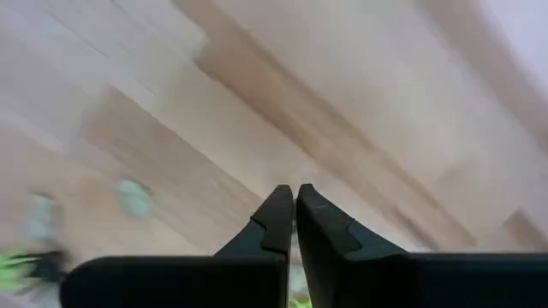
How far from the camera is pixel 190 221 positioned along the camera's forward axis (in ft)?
0.467

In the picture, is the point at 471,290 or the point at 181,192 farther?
the point at 181,192

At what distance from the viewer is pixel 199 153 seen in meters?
0.132

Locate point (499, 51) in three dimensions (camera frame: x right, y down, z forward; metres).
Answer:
(0.104, -0.046, 0.125)

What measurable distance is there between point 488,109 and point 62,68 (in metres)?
0.195

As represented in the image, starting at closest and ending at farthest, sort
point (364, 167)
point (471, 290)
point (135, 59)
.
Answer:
point (471, 290)
point (135, 59)
point (364, 167)

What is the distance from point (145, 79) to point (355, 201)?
11.6 centimetres

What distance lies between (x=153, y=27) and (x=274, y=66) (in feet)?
0.171

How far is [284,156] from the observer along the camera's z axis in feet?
0.442

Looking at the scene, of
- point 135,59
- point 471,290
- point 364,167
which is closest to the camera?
point 471,290

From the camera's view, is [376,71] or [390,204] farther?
[390,204]

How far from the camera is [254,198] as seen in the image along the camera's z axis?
141 mm

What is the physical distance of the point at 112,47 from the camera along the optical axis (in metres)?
0.115

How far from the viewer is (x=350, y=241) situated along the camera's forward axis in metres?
0.064

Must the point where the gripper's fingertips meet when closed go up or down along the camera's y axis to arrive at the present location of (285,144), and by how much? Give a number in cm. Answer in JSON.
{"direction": "up", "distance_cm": 2.2}

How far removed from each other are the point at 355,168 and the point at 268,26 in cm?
7.8

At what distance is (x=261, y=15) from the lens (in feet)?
0.378

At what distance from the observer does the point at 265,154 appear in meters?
0.134

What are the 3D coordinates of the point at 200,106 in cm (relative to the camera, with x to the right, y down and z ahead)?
(-3.2, -2.0, 12.5)

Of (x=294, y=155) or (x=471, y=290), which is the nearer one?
(x=471, y=290)

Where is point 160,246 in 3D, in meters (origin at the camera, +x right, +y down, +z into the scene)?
(-0.059, 0.050, 0.146)

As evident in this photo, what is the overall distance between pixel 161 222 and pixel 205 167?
0.038 metres

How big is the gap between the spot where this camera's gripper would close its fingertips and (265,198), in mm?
35

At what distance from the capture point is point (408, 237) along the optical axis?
0.154 meters

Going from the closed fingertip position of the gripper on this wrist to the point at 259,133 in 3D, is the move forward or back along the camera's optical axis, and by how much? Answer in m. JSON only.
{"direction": "forward", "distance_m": 0.021}

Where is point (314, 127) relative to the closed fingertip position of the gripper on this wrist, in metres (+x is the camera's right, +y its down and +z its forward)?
(0.009, -0.030, 0.022)

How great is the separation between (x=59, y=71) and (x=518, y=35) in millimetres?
202
